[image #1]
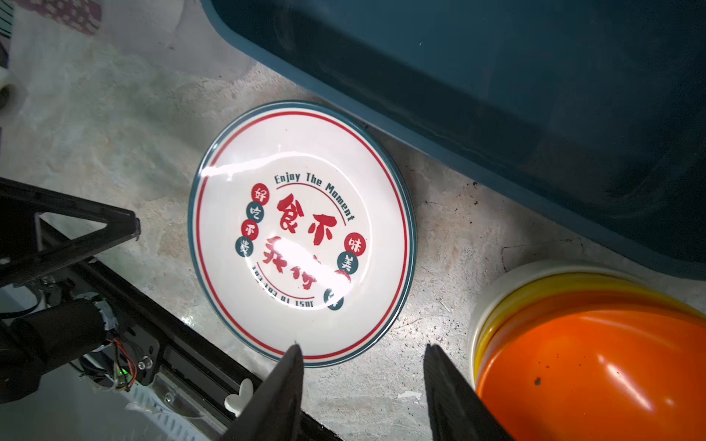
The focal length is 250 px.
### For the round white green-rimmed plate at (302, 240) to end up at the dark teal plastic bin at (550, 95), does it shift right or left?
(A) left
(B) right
(B) right

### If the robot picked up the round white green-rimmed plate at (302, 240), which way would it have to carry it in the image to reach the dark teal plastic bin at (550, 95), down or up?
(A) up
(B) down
(A) up

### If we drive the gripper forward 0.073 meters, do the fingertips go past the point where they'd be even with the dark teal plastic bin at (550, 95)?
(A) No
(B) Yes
(A) No

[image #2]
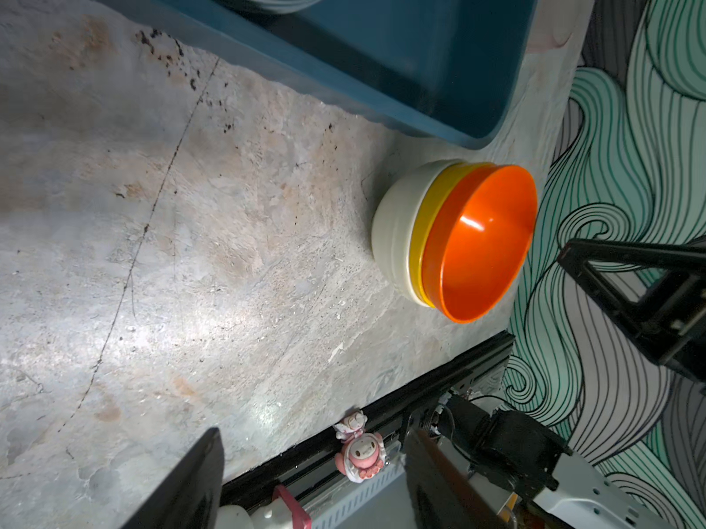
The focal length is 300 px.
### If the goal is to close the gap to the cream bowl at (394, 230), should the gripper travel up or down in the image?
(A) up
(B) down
(A) up

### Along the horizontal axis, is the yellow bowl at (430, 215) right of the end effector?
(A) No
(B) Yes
(B) Yes

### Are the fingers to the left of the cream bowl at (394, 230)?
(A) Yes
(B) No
(A) Yes

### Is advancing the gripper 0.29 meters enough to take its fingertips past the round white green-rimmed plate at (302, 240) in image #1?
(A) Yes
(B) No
(A) Yes

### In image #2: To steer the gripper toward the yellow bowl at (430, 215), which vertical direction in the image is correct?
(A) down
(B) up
(B) up

